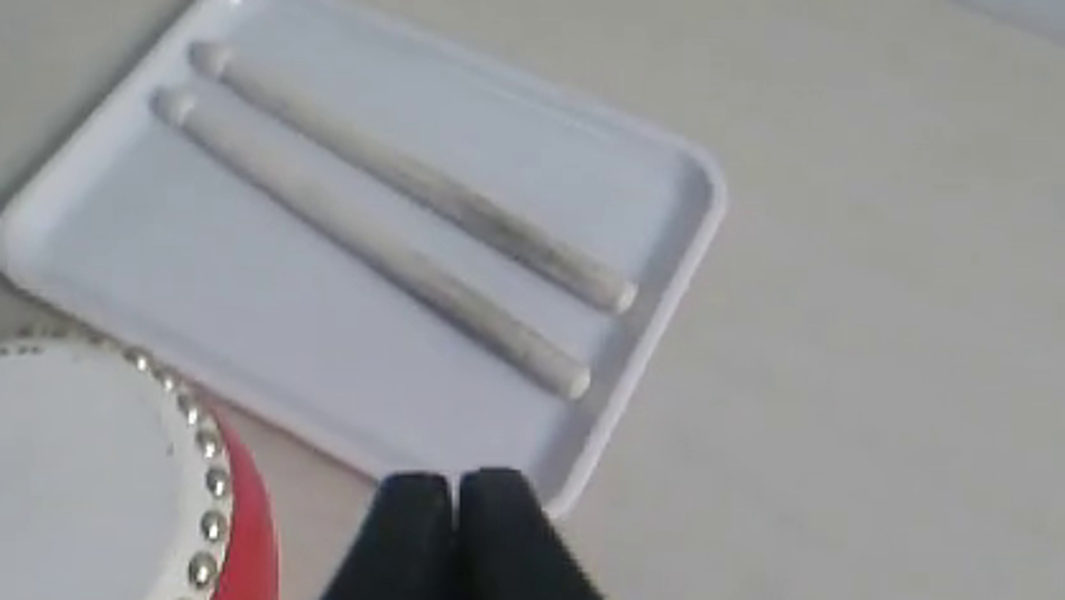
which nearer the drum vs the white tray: drum
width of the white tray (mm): 267
